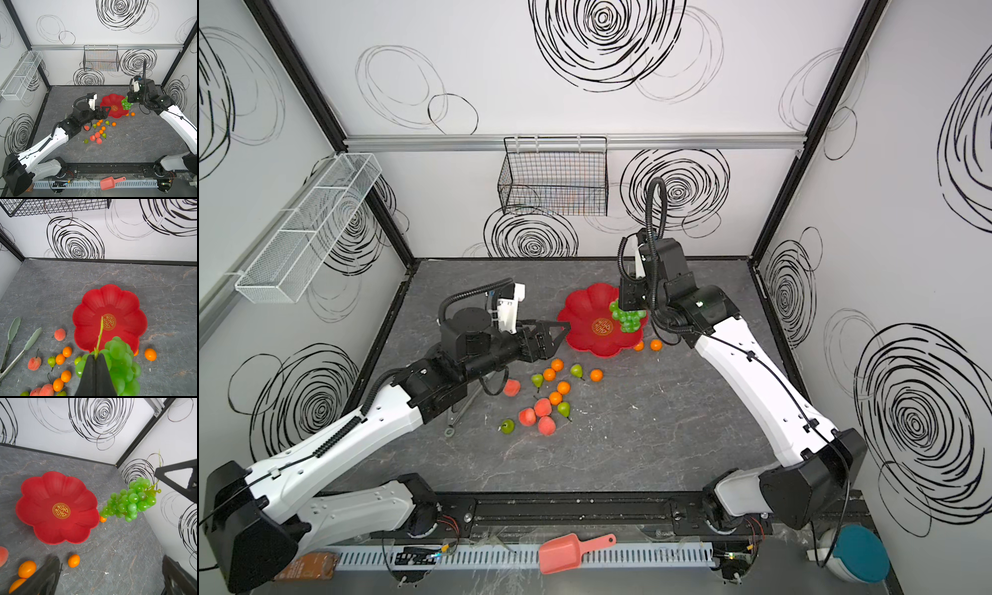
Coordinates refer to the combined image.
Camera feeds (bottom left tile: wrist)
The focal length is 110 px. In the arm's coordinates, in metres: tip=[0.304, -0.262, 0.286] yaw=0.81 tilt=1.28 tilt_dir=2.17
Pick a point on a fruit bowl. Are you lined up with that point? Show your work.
Fruit bowl: at (57, 493)
Spot straight below the gripper: (43, 592)
Gap right in the image ≈ -0.055 m (as if seen from straight overhead; perspective puts the point's pixel right of the landing spot)
Gap up in the image ≈ 0.272 m
Image right, in the arm's axes = (cos(yaw), sin(yaw)) = (cos(0.81), sin(0.81)) = (0.689, 0.724)
Image up, in the arm's axes = (-sin(yaw), cos(yaw)) = (-0.724, 0.689)
Move = gap right * image right + gap up * image up = -0.055 * (0.689, 0.724) + 0.272 * (-0.724, 0.689) = (-0.235, 0.148) m
Target = tip + move = (0.304, -0.262) + (-0.235, 0.148) = (0.069, -0.114) m
Length of the move = sqrt((-0.235)^2 + 0.148^2) = 0.278 m
Lined up (within 0.02 m)? 0.278 >= 0.02, so no
